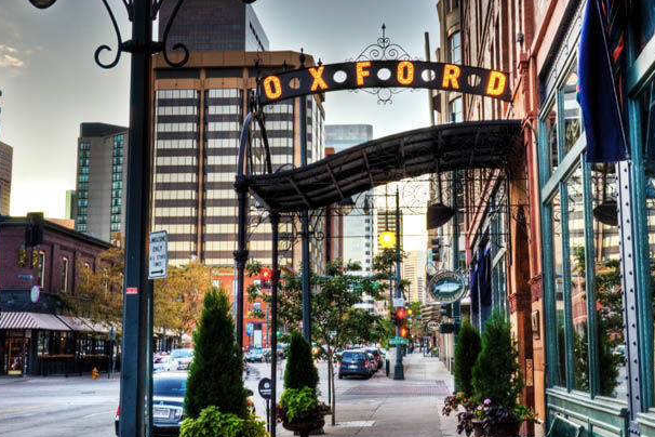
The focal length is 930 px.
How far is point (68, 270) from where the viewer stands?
69080mm

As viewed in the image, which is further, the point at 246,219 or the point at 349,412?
the point at 349,412

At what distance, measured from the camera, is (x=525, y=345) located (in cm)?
1672

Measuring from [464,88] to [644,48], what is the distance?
29.4 ft

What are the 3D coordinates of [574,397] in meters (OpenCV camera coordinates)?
(2.93, 2.12, 11.01)

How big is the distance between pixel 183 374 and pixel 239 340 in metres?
6.58

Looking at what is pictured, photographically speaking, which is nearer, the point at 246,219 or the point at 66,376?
the point at 246,219

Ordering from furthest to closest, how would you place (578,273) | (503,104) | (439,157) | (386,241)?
(386,241) > (503,104) > (439,157) > (578,273)

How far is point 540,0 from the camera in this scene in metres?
14.4

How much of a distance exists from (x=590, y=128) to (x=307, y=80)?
972 cm

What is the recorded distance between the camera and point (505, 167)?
58.6 ft

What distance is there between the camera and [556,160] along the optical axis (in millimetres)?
12760

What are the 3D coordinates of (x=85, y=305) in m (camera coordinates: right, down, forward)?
(-17.42, 6.25, 67.77)

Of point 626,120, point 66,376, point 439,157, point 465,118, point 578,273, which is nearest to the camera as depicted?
point 626,120

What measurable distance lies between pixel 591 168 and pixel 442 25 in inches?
1943

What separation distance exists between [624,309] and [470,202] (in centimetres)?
2134

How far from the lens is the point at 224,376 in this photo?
11.4 meters

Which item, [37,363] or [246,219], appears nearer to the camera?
[246,219]

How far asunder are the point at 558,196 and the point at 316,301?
45.2 feet

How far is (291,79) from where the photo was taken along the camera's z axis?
17.5 metres

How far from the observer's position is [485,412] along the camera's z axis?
13.1m

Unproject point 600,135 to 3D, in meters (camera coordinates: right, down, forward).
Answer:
(2.44, -0.74, 8.18)

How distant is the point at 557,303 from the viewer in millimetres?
12883
